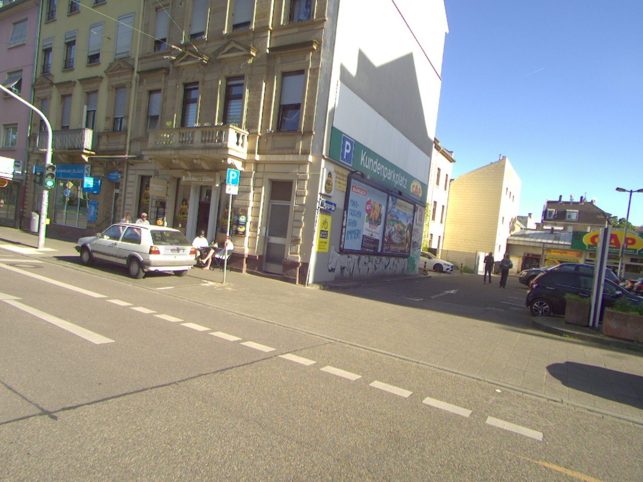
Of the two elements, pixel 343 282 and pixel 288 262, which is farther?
pixel 343 282

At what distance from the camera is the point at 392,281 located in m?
17.6

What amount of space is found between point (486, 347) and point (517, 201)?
52.1m

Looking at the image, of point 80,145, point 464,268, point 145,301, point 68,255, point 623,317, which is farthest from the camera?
point 464,268

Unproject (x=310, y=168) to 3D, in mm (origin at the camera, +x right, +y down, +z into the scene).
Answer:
(-370, -2287, 13185)

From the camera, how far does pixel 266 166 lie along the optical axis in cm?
1411

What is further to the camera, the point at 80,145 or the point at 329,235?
the point at 80,145

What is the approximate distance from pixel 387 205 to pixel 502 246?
34.0m

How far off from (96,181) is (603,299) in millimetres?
20514

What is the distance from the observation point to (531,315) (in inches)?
476

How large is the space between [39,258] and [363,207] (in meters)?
11.3

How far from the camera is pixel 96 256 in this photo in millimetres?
11829

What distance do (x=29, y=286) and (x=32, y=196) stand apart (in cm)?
1876

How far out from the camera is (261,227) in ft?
46.3

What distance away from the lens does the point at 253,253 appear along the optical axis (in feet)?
46.5

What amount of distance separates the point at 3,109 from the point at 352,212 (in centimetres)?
2437

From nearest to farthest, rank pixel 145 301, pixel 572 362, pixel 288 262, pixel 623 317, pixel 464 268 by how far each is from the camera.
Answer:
pixel 572 362 → pixel 145 301 → pixel 623 317 → pixel 288 262 → pixel 464 268

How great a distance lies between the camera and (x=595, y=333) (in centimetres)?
928

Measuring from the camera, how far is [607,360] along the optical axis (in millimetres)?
7391

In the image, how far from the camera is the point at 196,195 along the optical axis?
16.1m

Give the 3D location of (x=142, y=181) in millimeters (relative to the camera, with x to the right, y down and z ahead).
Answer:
(-8047, -2564, 18054)

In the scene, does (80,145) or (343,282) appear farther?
(80,145)

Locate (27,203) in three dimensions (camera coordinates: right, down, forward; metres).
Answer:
(-16.90, -2.07, 23.13)
